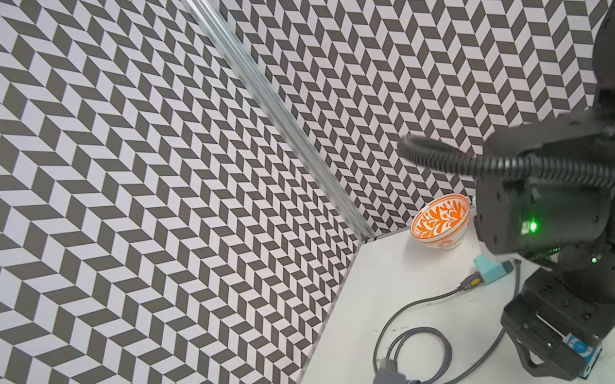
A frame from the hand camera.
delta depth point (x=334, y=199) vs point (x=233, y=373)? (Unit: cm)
28.3 cm
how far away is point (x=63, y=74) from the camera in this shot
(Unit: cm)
51.6 cm
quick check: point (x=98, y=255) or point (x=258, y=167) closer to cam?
point (x=98, y=255)
